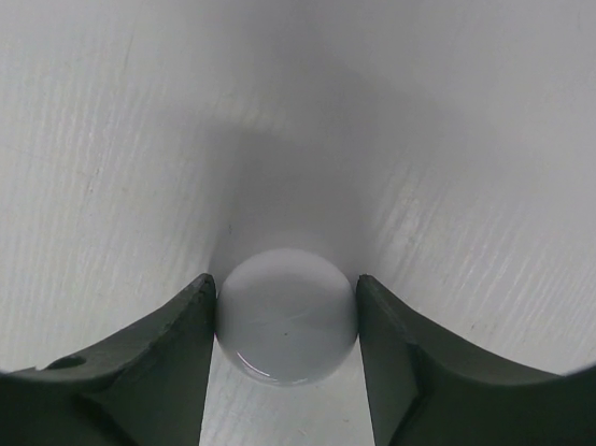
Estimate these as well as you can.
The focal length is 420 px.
depth of the spot at (x=430, y=83)
[centimetres]
Around 13.4 cm
Camera-to-spot at (x=261, y=13) range (centimetres)?
Around 12.9 cm
How far is the spot at (x=295, y=183) from where the picture was taken (centimetres)?
Around 14.2 cm
What's the distance from my viewpoint to the spot at (x=151, y=257) (centimetres)?
Around 14.9 cm
Let me know the depth of the spot at (x=421, y=177). [centimetres]
Around 14.1 cm
Find the real distance, not the image one, between the spot at (x=261, y=13) and the spot at (x=73, y=303). [centimetres]
Around 12.2 cm
Is the spot at (x=202, y=164) out past 30 cm from the camera? True or false?
False
